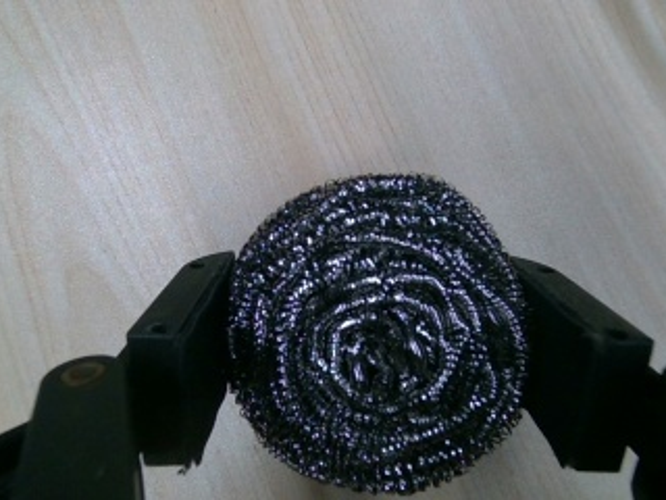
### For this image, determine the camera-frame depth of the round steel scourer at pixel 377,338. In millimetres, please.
73 mm.

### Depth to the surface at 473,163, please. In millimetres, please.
115 mm.

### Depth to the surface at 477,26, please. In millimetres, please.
116 mm.

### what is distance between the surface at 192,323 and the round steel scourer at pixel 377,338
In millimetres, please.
29 mm.

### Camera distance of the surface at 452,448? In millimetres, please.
76 mm.

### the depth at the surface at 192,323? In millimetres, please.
69 mm.

